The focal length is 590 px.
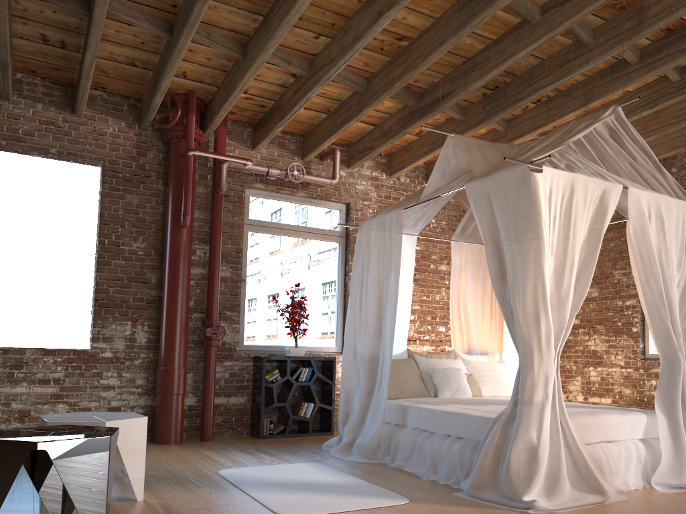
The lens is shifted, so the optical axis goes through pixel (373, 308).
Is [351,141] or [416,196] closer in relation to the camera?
[416,196]

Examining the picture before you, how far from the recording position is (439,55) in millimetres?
4635

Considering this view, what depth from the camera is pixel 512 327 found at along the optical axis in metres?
3.86

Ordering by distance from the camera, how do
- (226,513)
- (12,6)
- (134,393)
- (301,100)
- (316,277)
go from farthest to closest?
1. (316,277)
2. (134,393)
3. (301,100)
4. (12,6)
5. (226,513)

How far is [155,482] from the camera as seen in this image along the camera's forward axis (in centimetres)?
396

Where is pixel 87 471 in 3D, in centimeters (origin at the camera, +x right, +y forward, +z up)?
(-127, 263, -73)

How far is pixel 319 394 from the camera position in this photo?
671 centimetres

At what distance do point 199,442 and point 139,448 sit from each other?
2.37m

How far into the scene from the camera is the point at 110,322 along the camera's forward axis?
5647 millimetres

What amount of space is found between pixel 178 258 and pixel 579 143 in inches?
147

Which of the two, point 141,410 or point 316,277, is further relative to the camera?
point 316,277

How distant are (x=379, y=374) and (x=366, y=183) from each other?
3.00 metres

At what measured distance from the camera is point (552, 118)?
585 centimetres

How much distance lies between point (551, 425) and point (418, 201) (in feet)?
7.39

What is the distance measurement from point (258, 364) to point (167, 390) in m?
0.98

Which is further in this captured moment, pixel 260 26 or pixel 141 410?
pixel 141 410

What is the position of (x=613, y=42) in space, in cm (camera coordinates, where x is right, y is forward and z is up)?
(186, 457, 206)

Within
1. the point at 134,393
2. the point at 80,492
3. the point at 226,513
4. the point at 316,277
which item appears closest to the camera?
the point at 80,492

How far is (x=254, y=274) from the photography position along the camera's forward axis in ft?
21.3

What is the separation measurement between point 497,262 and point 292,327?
294 centimetres

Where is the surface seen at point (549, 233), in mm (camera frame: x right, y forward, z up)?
(1120, 3755, 472)

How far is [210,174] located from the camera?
6.21m

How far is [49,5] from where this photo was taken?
442cm
